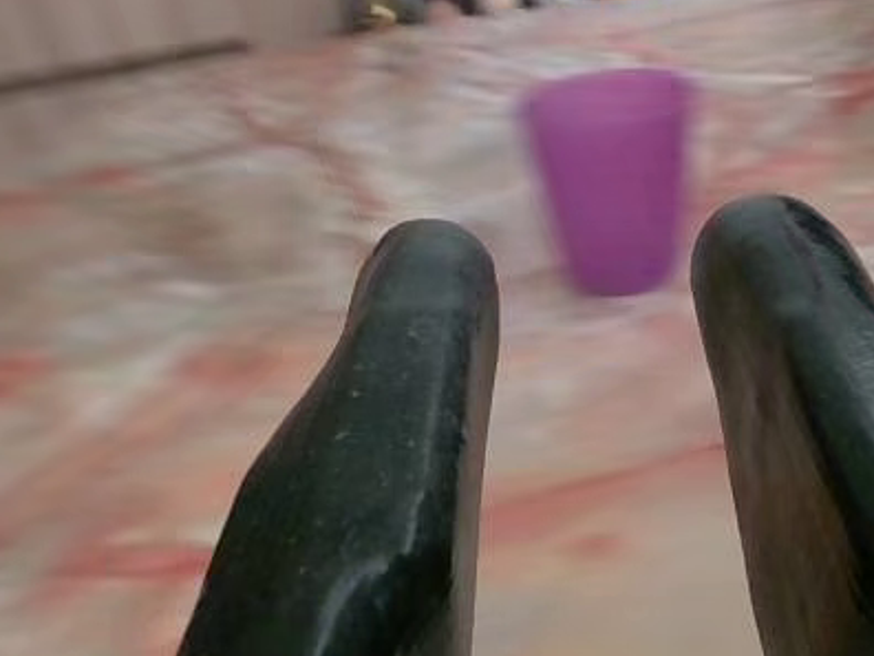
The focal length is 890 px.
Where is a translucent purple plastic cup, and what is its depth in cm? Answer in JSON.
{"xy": [612, 177], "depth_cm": 34.9}
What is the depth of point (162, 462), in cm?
32.4
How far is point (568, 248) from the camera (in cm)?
37.7
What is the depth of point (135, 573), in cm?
27.5
